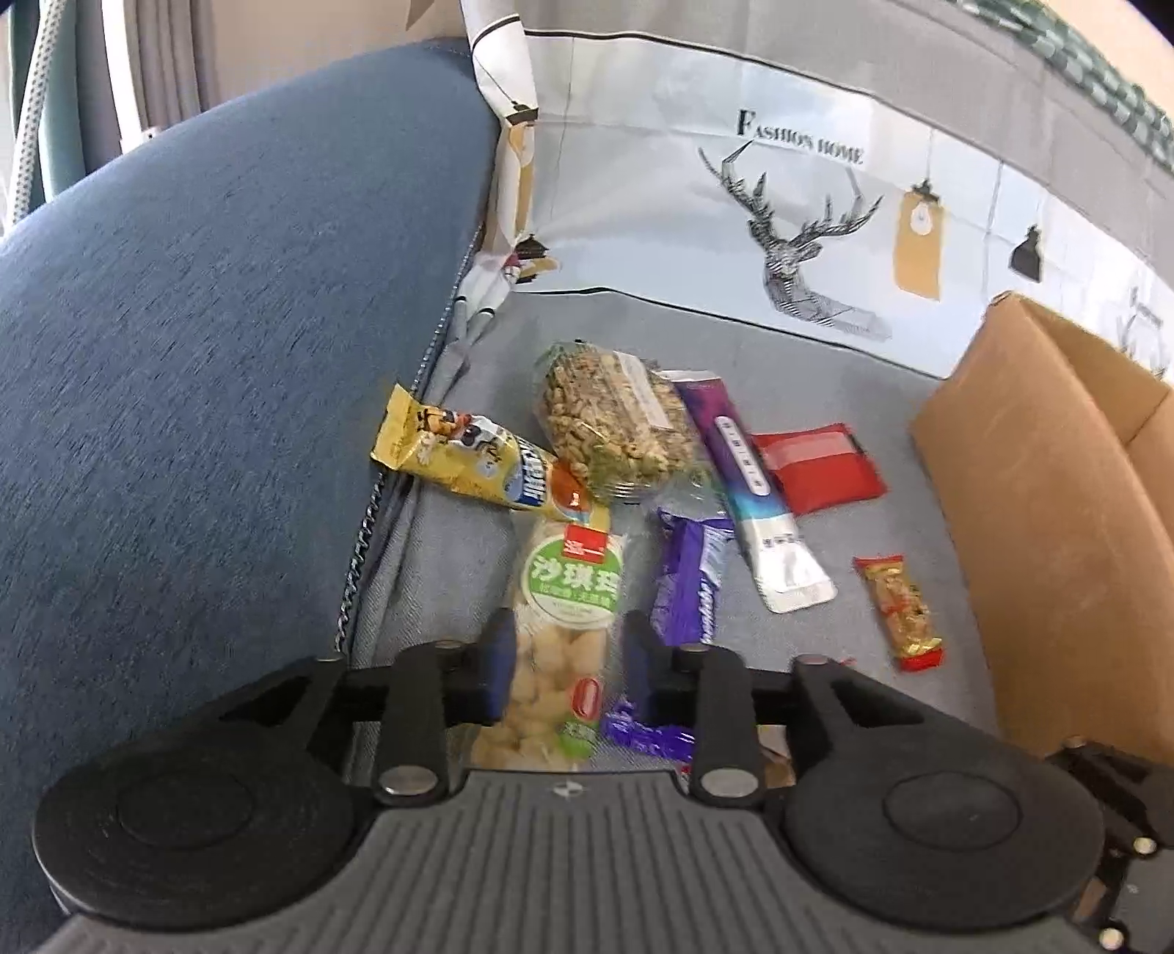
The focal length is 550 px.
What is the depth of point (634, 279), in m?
0.406
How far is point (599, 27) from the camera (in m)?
0.352
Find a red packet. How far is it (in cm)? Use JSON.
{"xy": [819, 467], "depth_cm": 29.0}
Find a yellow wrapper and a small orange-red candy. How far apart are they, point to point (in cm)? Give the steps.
Yellow wrapper: pixel (470, 456), depth ~ 23.3 cm
Small orange-red candy: pixel (899, 613), depth ~ 23.2 cm
Offset in the image plane ~ 22.0 cm
Depth offset = 23.3 - 23.2 = 0.1 cm
Straight-line distance = sqrt(offset in the image plane**2 + depth offset**2) = sqrt(22.0**2 + 0.1**2) = 22.0 cm
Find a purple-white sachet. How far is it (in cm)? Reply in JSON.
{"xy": [756, 492], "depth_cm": 27.0}
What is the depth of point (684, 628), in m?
0.202
